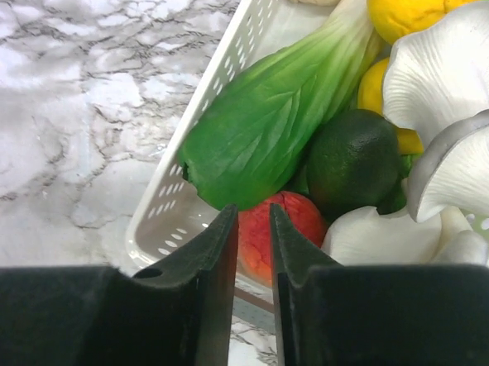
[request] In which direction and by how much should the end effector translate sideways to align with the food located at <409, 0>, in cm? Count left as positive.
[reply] -8.5
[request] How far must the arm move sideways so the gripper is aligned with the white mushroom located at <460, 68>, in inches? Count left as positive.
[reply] -3.9
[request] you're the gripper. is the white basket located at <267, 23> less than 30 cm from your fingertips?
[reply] Yes.
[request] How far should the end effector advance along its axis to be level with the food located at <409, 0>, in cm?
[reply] 10.4
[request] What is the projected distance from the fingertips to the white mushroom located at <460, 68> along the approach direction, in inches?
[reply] 2.1
